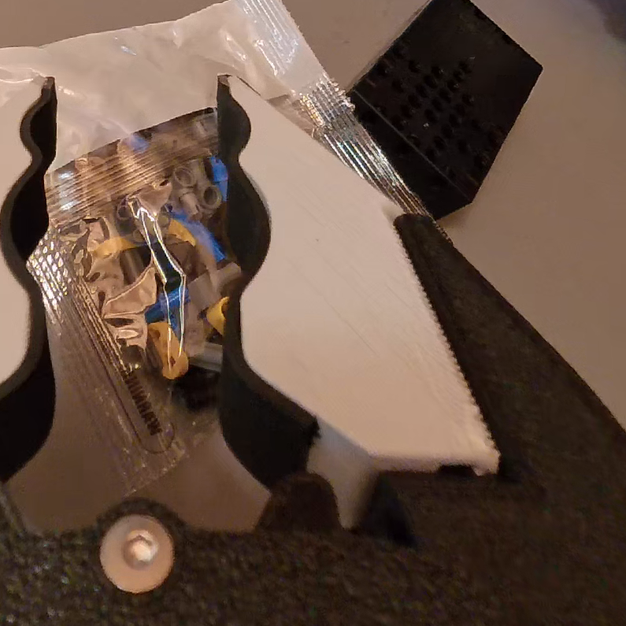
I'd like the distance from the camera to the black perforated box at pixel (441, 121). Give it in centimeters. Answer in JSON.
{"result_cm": 24.6}
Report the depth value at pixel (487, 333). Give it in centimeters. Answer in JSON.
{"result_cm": 8.7}
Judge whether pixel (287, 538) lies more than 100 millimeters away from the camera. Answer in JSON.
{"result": false}
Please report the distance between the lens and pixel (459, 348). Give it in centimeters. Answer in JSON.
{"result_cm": 8.5}
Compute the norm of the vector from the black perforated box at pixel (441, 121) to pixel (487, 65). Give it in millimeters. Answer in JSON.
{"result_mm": 50}
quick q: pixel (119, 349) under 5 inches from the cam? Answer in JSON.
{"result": false}
